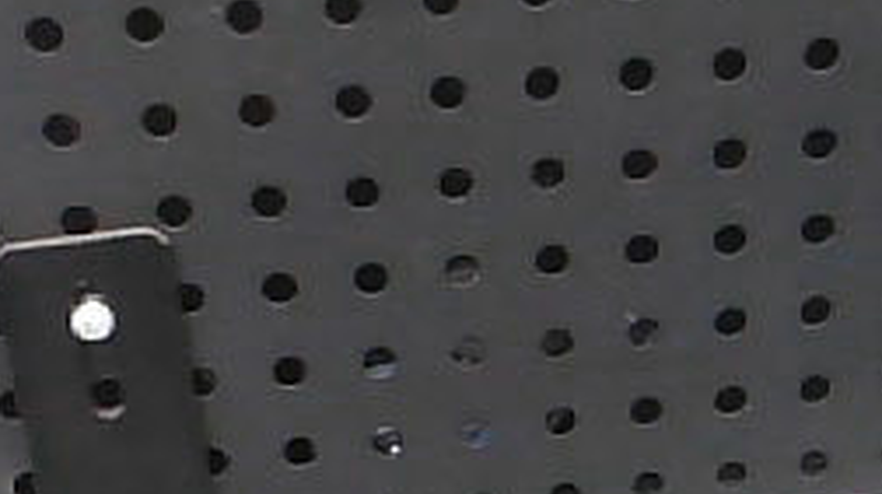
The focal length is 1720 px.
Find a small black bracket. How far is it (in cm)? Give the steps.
Pixel: (85, 306)
Opposite edges: (38, 482), (207, 453)
Size in the image = sqrt((207 - 38)**2 + (482 - 453)**2) = 171 px
Physical size ~ 2.9 cm
Depth = focal length * physical size / size in the image = 1720 * 2.9 / 171 = 29.2 cm
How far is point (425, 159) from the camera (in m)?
0.292
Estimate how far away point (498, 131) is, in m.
0.291
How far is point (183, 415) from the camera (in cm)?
30.3
